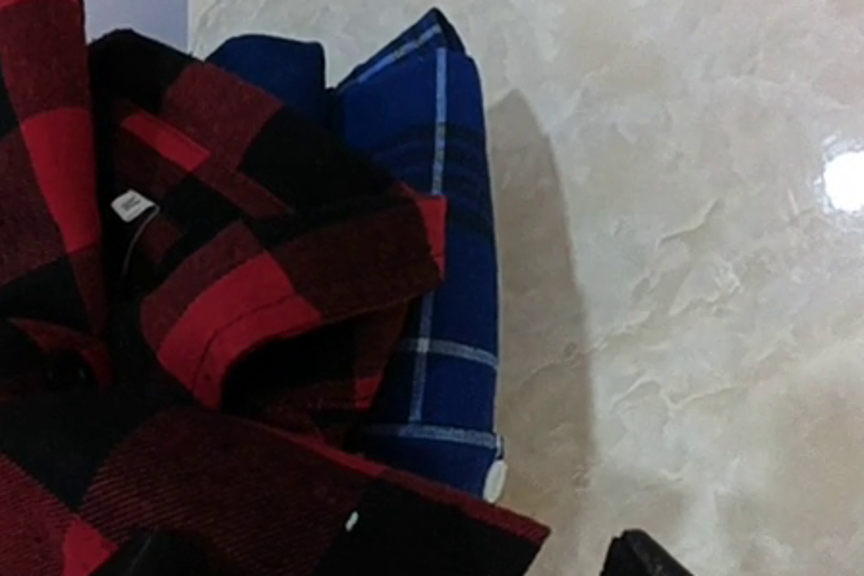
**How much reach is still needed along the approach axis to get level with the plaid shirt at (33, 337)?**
4.8 centimetres

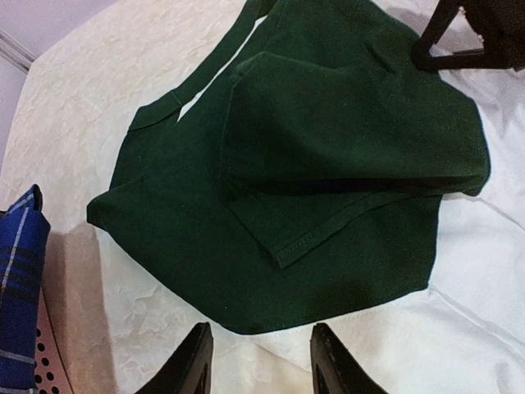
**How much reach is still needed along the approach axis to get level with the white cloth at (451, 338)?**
2.1 centimetres

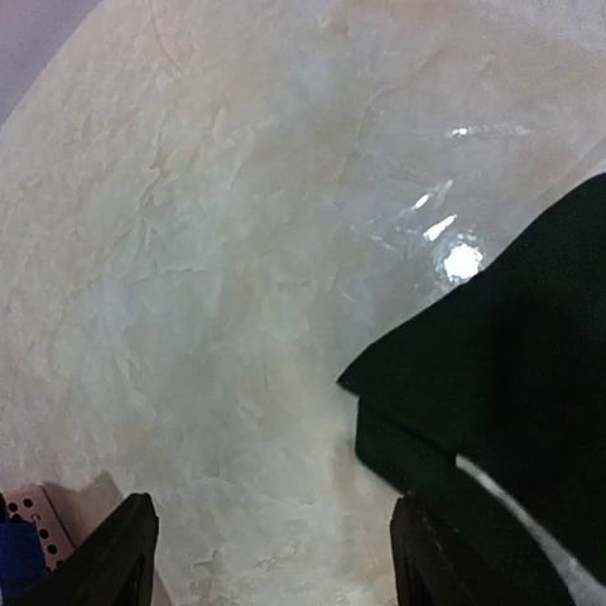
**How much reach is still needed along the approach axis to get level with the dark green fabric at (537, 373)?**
5.3 centimetres

